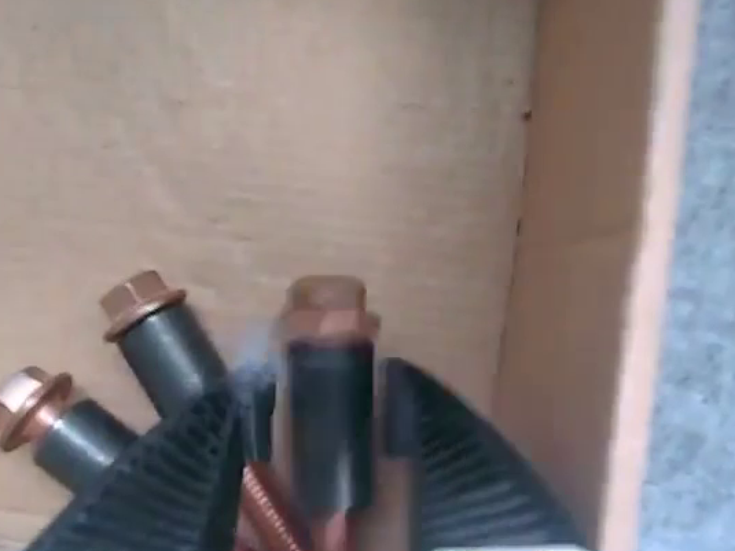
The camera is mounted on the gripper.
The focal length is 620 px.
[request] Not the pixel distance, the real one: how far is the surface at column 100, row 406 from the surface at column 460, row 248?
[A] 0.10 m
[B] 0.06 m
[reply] [A] 0.10 m
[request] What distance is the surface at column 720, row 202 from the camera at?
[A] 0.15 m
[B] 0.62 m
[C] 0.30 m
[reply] [A] 0.15 m
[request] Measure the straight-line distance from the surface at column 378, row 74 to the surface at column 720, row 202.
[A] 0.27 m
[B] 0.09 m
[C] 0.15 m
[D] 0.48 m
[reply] [B] 0.09 m
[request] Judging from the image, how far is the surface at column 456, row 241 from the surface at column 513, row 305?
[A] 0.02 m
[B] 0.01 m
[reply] [A] 0.02 m
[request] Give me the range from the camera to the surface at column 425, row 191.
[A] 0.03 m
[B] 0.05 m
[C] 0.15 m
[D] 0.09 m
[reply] [C] 0.15 m
